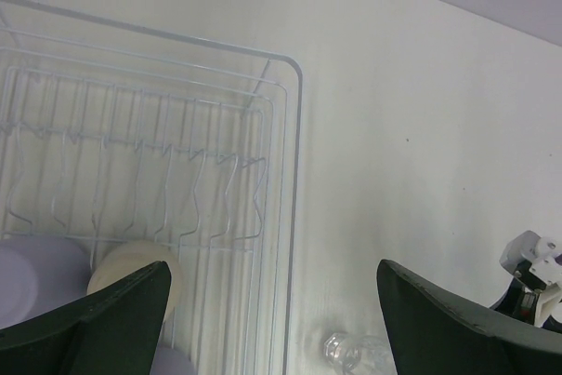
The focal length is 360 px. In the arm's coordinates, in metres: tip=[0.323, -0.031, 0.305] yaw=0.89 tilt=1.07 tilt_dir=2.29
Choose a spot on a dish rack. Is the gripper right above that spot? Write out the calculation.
Dish rack: at (119, 132)
Where the gripper would land: (205, 281)
Error right in the image: about -0.104 m
Error up in the image: about 0.168 m
Image right, in the arm's axes = (cos(yaw), sin(yaw)) = (cos(0.89), sin(0.89)) = (0.629, 0.777)
Image up, in the arm's axes = (-sin(yaw), cos(yaw)) = (-0.777, 0.629)
Move = error right * image right + error up * image up = -0.104 * (0.629, 0.777) + 0.168 * (-0.777, 0.629) = (-0.196, 0.025) m
Target = tip + move = (0.323, -0.031) + (-0.196, 0.025) = (0.127, -0.006) m
Distance to move = sqrt((-0.196)^2 + 0.025^2) = 0.198 m
Lined up (within 0.02 m)? 0.198 >= 0.02, so no
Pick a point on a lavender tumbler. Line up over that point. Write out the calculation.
Lavender tumbler: at (21, 278)
Where the gripper would land: (205, 281)
Error right in the image: about -0.137 m
Error up in the image: about -0.001 m
Image right, in the arm's axes = (cos(yaw), sin(yaw)) = (cos(0.89), sin(0.89)) = (0.629, 0.777)
Image up, in the arm's axes = (-sin(yaw), cos(yaw)) = (-0.777, 0.629)
Move = error right * image right + error up * image up = -0.137 * (0.629, 0.777) + (-0.001) * (-0.777, 0.629) = (-0.085, -0.107) m
Target = tip + move = (0.323, -0.031) + (-0.085, -0.107) = (0.238, -0.138) m
Distance to move = sqrt((-0.085)^2 + (-0.107)^2) = 0.137 m
Lined up already (within 0.02 m)? 0.137 >= 0.02, so no
